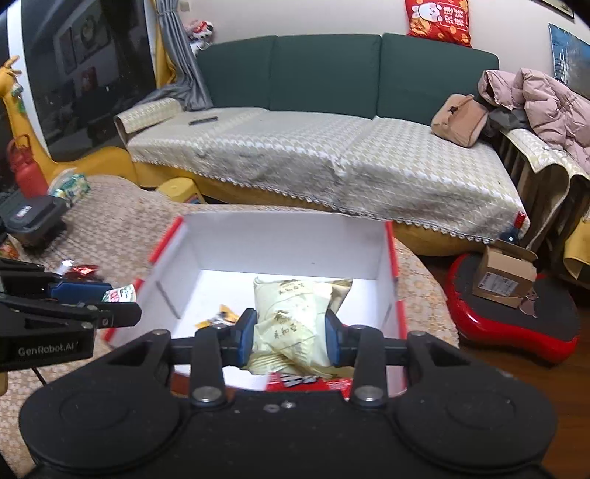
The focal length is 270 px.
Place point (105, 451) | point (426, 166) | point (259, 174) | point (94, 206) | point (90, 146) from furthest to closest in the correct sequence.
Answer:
point (90, 146) → point (259, 174) → point (426, 166) → point (94, 206) → point (105, 451)

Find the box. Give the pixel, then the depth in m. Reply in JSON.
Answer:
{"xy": [280, 240], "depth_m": 0.365}

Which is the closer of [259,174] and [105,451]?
[105,451]

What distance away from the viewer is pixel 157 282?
306mm

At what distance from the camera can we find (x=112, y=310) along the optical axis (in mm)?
145

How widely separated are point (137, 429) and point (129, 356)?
4.0 cm

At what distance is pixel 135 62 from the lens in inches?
60.21

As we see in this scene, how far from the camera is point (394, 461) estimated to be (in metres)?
0.036

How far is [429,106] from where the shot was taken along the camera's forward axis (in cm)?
108.9

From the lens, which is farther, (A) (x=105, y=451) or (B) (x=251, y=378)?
(B) (x=251, y=378)

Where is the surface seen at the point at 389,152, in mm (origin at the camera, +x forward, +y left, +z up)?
(876, -348, 346)

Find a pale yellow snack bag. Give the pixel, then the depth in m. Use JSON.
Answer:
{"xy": [295, 317], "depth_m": 0.129}

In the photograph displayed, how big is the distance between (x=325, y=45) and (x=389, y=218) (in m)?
1.036

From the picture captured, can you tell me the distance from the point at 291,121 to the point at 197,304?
1.090m

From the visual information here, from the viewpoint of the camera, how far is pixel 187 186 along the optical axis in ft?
4.068

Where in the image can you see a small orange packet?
(219,317)

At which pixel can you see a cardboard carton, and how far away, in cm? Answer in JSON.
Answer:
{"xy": [505, 276], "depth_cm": 64.1}

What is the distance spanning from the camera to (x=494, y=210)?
699 mm

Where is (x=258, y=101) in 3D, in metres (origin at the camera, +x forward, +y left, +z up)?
(1.489, 0.193, 0.906)

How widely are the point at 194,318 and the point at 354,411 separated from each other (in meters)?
0.345

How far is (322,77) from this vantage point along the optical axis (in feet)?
4.139
